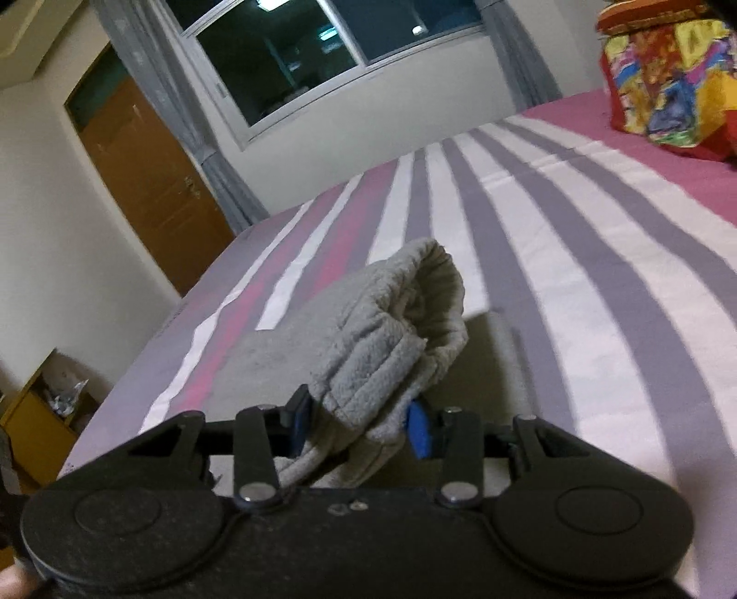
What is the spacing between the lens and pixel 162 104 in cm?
158.7

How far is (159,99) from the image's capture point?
1.566 meters

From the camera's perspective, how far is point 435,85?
1.574m

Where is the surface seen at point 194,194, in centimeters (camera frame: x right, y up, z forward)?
(-114.8, 85.8, 209.9)

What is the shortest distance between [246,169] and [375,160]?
2.755 feet

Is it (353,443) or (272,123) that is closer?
(353,443)

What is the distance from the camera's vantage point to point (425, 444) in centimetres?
9.8

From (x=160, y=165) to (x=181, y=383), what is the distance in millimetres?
2207

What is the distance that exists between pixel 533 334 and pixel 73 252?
2.794 metres

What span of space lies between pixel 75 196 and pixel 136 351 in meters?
1.379

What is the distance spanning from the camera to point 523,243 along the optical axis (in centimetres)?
37.1

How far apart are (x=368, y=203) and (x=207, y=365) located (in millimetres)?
545

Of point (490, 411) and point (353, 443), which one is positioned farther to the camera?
point (490, 411)

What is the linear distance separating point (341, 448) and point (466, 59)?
209.6 cm

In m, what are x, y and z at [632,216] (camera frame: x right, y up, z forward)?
(0.329, 0.119, 0.297)

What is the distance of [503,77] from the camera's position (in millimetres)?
1459

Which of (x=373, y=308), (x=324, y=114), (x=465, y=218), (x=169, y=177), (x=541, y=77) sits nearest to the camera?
(x=373, y=308)

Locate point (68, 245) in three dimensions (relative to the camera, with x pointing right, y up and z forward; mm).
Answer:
(-2134, 526, 1807)

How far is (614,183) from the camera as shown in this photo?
1.183 ft

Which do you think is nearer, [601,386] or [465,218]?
[601,386]

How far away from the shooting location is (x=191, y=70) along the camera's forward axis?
63.97 inches

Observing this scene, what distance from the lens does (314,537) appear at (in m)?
0.046

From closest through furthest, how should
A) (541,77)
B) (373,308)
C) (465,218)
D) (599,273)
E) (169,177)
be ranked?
1. (373,308)
2. (599,273)
3. (465,218)
4. (541,77)
5. (169,177)
